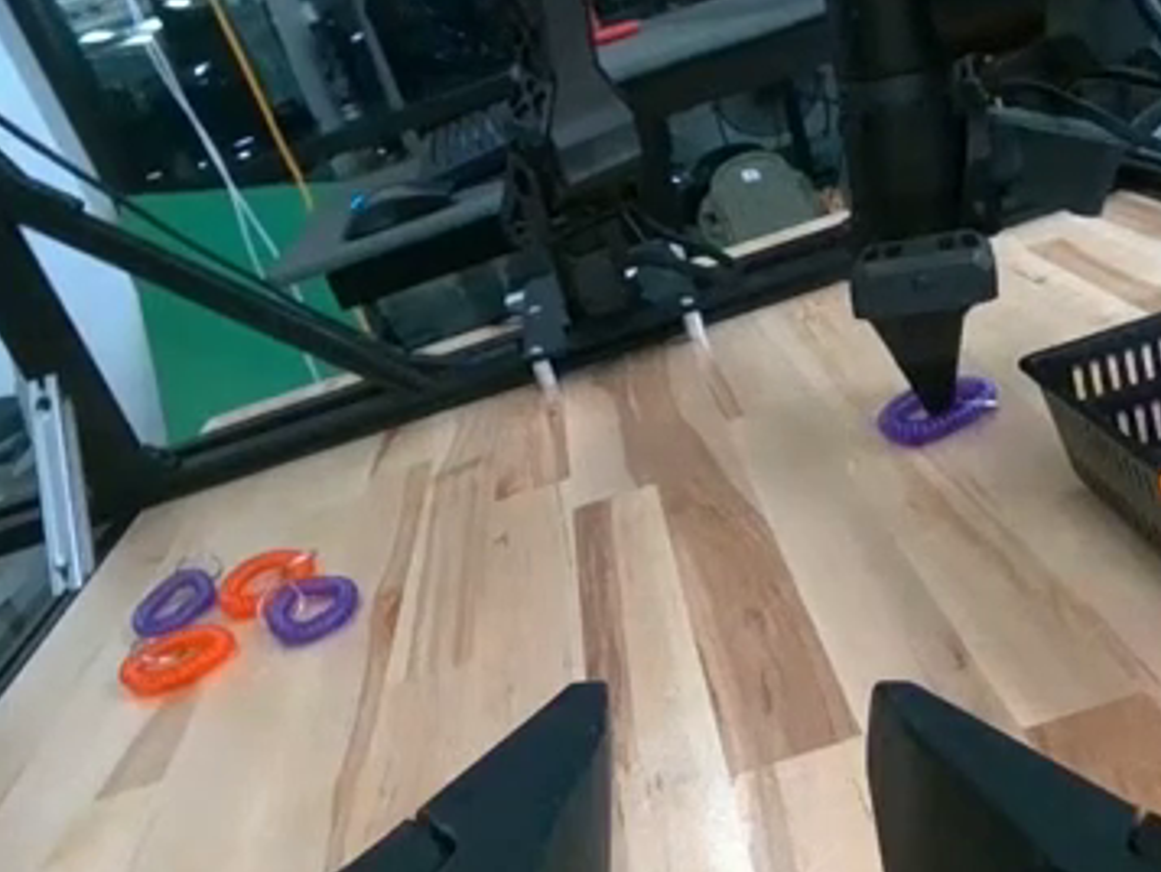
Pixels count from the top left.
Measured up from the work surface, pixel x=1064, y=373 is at 4.6 cm.
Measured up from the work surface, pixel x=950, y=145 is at 12.3 cm.
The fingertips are 15.7 cm off the work surface.
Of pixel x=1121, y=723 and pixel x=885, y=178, pixel x=885, y=178 is higher.
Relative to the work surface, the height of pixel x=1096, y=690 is 0.0 cm.
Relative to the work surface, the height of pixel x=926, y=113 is 13.9 cm.
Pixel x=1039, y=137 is 11.4 cm above the work surface.
